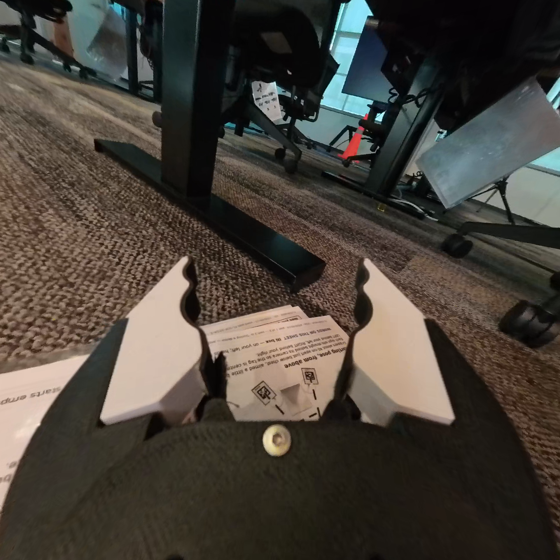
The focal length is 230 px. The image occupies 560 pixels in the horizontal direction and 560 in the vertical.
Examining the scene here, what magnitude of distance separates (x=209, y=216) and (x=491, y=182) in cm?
131.9

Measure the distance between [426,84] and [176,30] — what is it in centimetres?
106.2

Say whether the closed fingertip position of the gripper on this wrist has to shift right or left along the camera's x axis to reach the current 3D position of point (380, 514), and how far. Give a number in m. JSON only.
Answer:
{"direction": "right", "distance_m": 0.017}

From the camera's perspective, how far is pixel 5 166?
34.2cm

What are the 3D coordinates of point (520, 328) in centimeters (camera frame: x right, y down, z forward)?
(36.2, 7.3, 35.4)

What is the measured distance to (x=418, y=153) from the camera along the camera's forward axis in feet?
15.624

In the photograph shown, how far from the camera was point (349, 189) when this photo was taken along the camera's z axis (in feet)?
3.910

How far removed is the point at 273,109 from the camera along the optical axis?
2.803 metres

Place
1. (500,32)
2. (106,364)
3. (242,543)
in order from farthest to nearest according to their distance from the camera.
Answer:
(500,32)
(106,364)
(242,543)

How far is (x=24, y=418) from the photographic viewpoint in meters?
0.124

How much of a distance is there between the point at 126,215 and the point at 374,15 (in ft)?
4.612

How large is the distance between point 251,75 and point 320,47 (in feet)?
0.944

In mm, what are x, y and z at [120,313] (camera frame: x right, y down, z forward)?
(-132, 28, 195)

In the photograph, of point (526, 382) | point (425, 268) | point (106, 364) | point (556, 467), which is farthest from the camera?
point (425, 268)

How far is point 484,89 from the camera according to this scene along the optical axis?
1207 millimetres

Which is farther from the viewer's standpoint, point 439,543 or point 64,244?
point 64,244

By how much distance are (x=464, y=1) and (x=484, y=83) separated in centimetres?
66.8

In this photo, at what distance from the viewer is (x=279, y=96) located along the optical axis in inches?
117.69

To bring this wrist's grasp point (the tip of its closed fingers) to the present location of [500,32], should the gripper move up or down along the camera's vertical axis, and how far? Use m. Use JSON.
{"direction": "up", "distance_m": 0.728}

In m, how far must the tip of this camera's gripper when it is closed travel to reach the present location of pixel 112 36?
3.286

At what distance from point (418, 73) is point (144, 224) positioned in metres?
1.228

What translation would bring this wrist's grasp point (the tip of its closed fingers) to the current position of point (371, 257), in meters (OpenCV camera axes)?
(0.187, -0.031, 0.327)

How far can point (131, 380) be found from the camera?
66mm

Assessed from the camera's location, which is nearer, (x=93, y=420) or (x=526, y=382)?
(x=93, y=420)

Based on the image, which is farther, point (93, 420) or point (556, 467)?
point (556, 467)

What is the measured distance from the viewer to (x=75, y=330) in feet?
0.564

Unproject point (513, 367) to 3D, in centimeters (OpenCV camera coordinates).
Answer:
(30.3, 11.3, 30.5)
